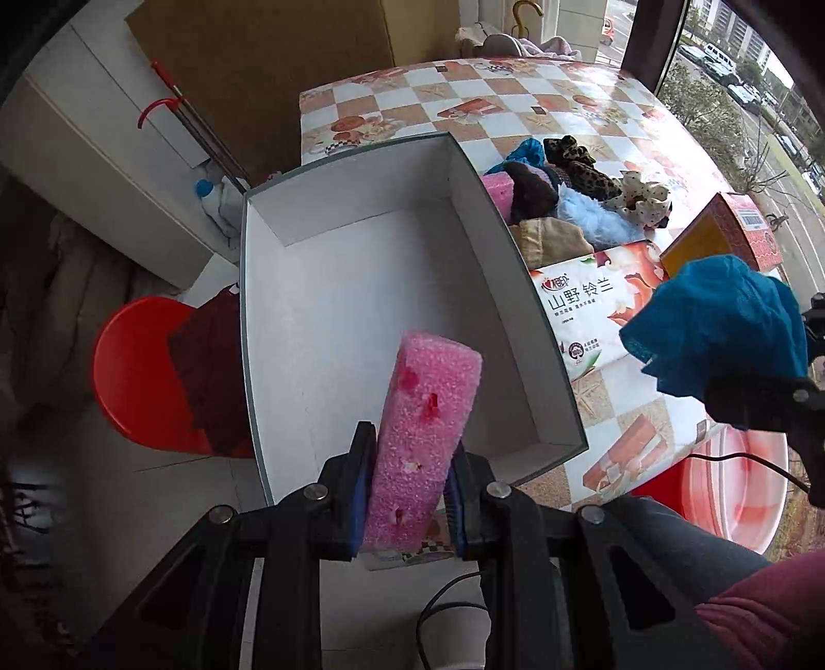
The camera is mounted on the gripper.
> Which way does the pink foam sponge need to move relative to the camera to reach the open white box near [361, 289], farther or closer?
Farther.
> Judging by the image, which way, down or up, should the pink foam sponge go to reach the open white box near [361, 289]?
Up.
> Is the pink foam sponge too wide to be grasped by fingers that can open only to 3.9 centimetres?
Nope.
